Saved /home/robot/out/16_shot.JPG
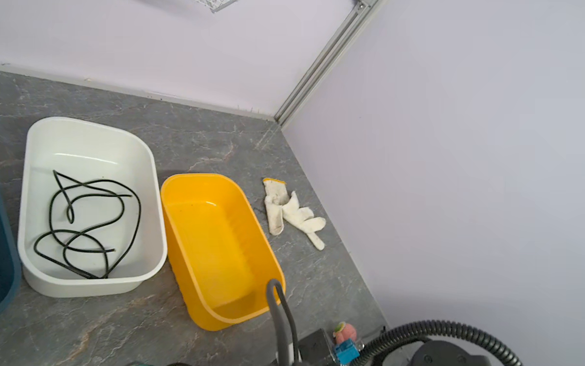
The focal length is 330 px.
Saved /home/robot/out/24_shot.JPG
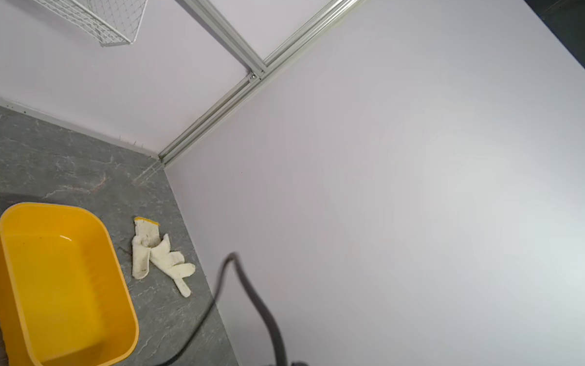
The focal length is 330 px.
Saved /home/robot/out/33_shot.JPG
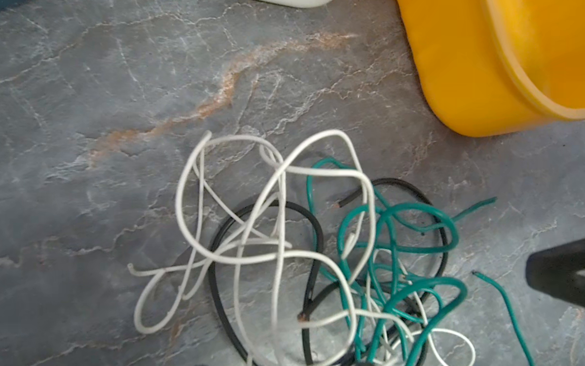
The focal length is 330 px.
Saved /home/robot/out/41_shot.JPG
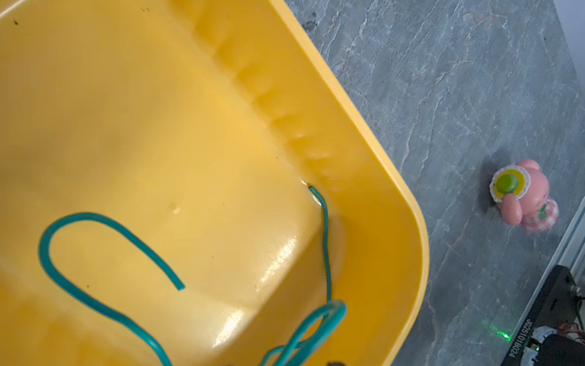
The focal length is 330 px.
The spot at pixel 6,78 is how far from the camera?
13.8 centimetres.
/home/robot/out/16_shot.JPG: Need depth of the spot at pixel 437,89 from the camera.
75.3 centimetres.
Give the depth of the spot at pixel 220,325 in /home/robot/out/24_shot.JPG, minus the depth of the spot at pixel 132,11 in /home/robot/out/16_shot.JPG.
18.0 centimetres.
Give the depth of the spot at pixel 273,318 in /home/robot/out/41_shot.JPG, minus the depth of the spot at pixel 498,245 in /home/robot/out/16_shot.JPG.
-47.1 centimetres.
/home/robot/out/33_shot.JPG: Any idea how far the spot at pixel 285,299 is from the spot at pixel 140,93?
12.3 centimetres.
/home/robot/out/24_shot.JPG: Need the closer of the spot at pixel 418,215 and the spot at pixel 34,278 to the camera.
The spot at pixel 34,278.
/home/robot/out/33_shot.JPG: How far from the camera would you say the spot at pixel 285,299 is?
17.0 centimetres.
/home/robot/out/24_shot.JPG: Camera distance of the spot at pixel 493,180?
70.5 centimetres.
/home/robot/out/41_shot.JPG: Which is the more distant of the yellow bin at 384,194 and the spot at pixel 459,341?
The spot at pixel 459,341.
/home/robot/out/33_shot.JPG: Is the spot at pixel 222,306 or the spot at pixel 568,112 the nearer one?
The spot at pixel 222,306.
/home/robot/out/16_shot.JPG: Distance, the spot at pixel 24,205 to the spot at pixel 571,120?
84.6 centimetres.
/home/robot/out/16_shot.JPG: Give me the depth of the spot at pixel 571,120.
61.1 centimetres.
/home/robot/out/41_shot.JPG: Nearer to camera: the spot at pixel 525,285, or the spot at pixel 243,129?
The spot at pixel 243,129.
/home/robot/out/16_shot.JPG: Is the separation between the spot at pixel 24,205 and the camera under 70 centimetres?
Yes.
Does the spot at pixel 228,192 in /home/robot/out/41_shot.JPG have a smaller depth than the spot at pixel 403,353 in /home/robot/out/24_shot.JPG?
Yes.
